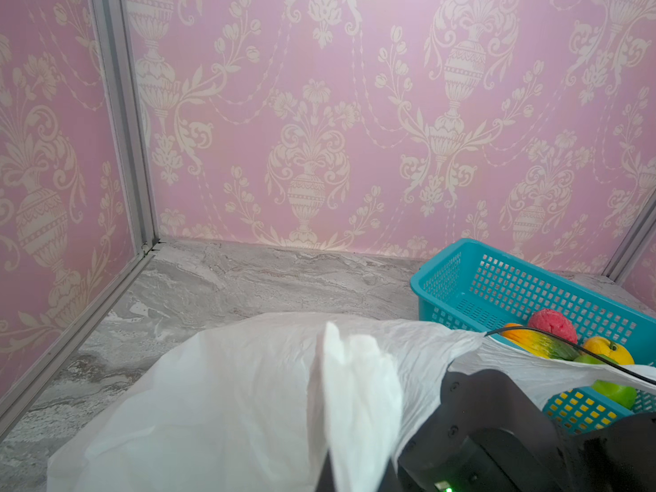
* **pixel (363, 433) camera depth:** 76 mm
* **depth at pixel (174, 293):** 521 mm
* **pixel (77, 338) / pixel (295, 61) distance:** 519 mm
* **closer one (pixel (588, 242), pixel (526, 264)):** pixel (526, 264)
* **pixel (24, 95) z-depth:** 396 mm
* **shallower of pixel (295, 61) and pixel (77, 338):** pixel (77, 338)
* **measured distance pixel (174, 293) to pixel (363, 433):** 514 mm
